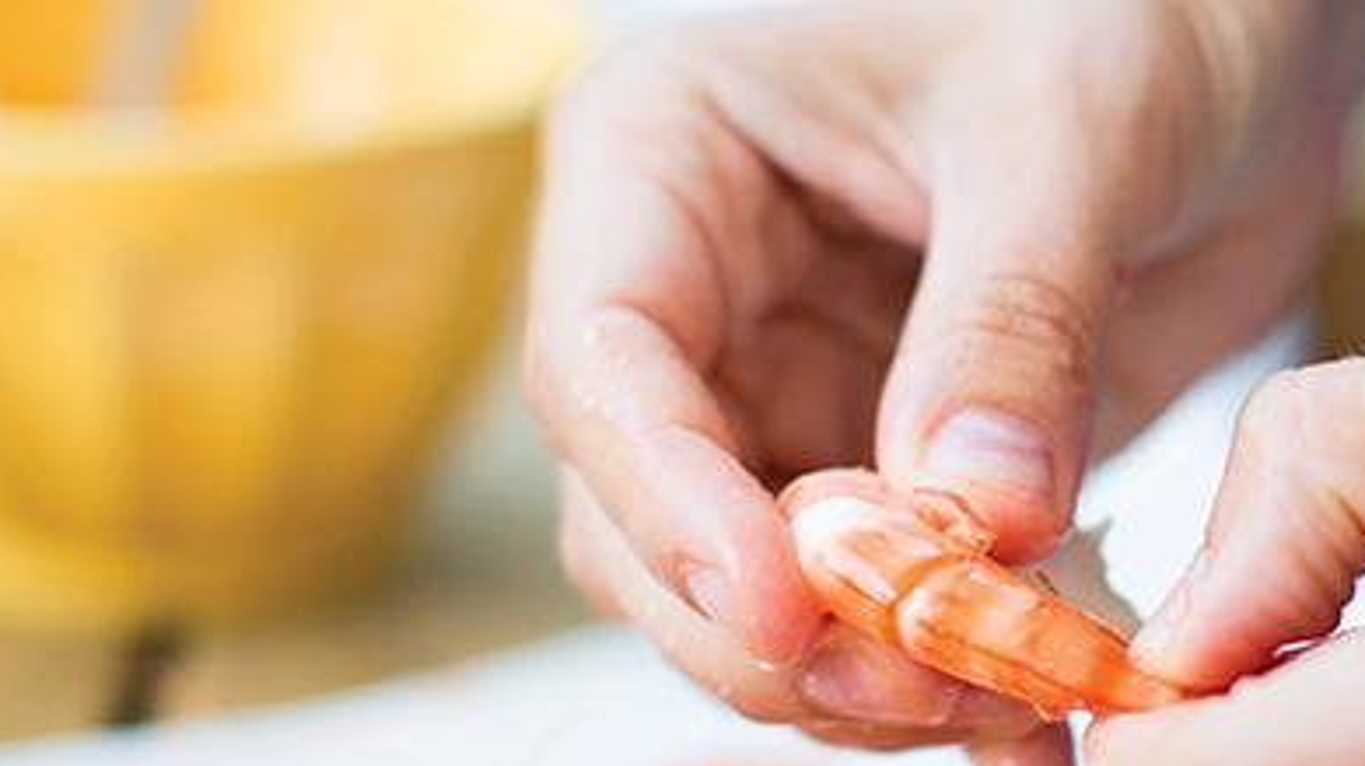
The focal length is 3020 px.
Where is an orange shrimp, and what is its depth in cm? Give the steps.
Pixel: (957, 596)
Edges: (782, 498), (1153, 708)
Size in pixels = sqrt((1153 - 782)^2 + (708 - 498)^2) = 426 px
Actual size: about 5.5 cm
Distance = focal length * actual size / size in pixels = 3020 * 5.5 / 426 = 39.0 cm
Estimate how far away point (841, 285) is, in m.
0.536
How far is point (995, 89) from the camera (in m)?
0.480
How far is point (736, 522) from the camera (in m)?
0.403
